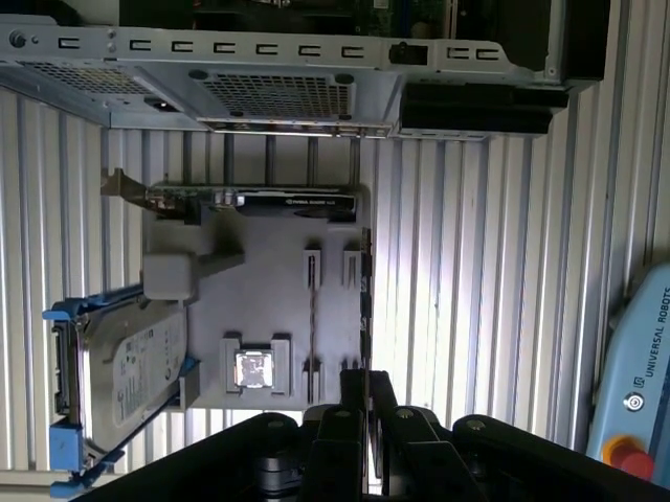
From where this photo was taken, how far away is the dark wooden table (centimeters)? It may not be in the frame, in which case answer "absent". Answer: absent
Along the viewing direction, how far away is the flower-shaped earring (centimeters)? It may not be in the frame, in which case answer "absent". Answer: absent
What's the distance to the point at (404, 375) from the camera position (centimeters)? Answer: about 39.8 cm
What's the depth to the point at (454, 304) (centimeters)? Answer: about 39.2 cm
Locate a pale blue panel with one point. It may not be in the frame, in which case answer "absent". Answer: (634, 396)
